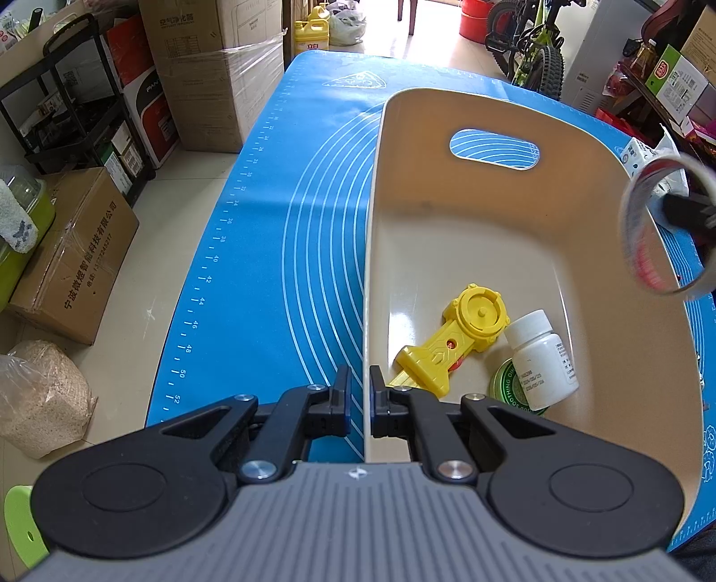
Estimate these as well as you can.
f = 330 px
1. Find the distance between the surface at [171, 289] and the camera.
0.720 m.
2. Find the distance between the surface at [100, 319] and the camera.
0.662 m.
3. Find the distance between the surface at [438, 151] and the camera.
0.243 m.
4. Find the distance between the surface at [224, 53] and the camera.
0.624 m.
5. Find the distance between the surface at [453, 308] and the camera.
0.232 m.
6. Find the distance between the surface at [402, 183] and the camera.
0.269 m.
